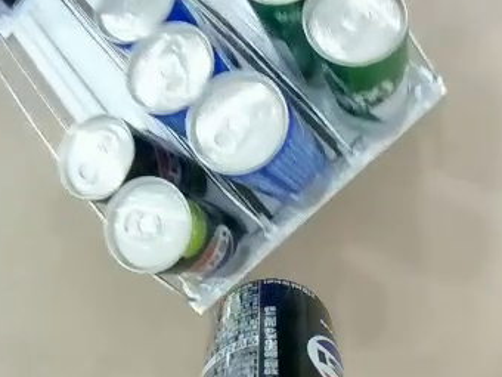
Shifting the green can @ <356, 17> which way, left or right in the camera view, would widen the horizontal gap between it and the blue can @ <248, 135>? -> right
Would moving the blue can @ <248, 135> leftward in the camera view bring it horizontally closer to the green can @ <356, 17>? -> no
